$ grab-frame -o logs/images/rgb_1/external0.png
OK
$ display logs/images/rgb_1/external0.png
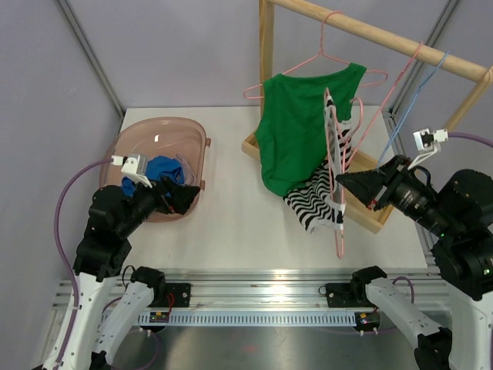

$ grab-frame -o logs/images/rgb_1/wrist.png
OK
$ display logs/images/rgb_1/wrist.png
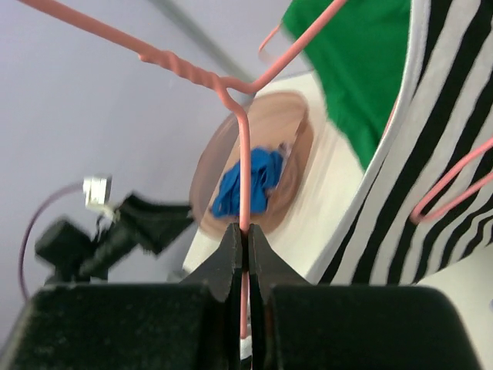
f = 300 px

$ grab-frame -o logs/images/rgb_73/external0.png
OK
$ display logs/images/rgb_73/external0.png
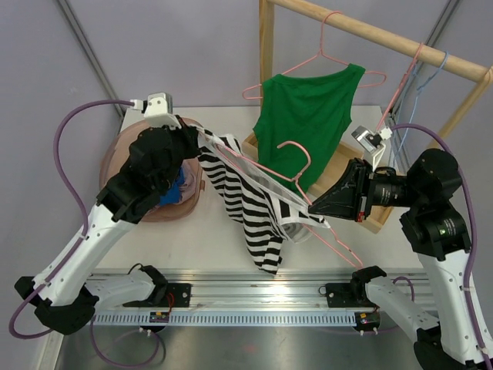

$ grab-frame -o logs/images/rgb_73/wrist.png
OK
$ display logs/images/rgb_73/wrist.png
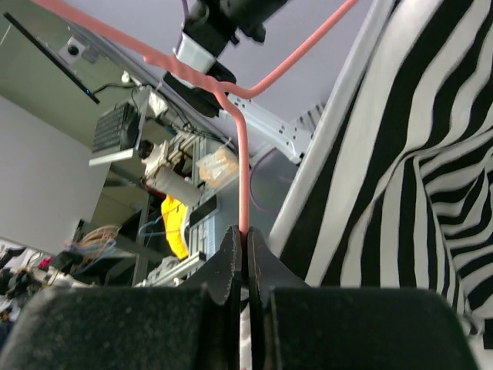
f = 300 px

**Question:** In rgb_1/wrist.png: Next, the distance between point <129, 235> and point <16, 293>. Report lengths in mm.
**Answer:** 454 mm

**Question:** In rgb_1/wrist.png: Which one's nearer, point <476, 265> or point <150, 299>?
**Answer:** point <150, 299>

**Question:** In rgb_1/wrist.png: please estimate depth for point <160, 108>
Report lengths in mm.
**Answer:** 919 mm

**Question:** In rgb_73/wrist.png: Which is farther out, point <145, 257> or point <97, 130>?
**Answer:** point <145, 257>

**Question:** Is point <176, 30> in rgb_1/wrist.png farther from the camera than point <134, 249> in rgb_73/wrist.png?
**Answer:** no

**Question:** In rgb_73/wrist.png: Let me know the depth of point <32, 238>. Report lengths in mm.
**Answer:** 1885 mm

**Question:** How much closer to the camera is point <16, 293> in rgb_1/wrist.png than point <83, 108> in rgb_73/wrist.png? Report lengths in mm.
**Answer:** 1700 mm

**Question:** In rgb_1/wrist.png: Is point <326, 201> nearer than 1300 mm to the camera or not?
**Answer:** yes

